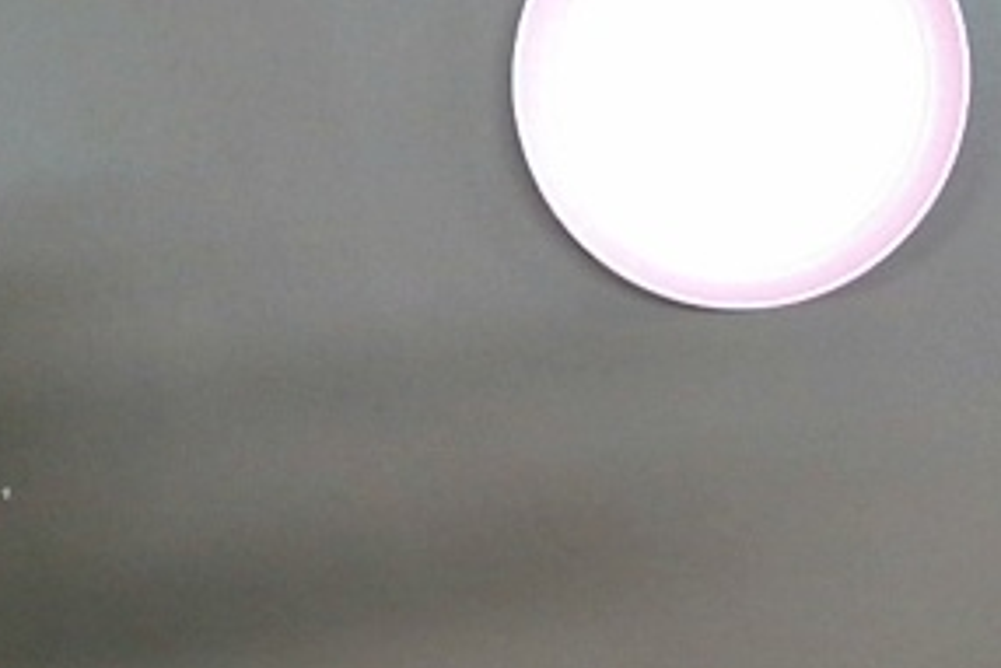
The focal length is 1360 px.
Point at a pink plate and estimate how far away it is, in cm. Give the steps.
Pixel: (747, 75)
Endpoints: (512, 78), (971, 78)
Apparent size = 971 - 512 = 459 px
Real size ~ 19.7 cm
Distance = focal length * real size / apparent size = 1360 * 19.7 / 459 = 58.4 cm
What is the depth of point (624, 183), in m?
0.601
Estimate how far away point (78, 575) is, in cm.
64.4
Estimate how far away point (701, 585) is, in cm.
64.1
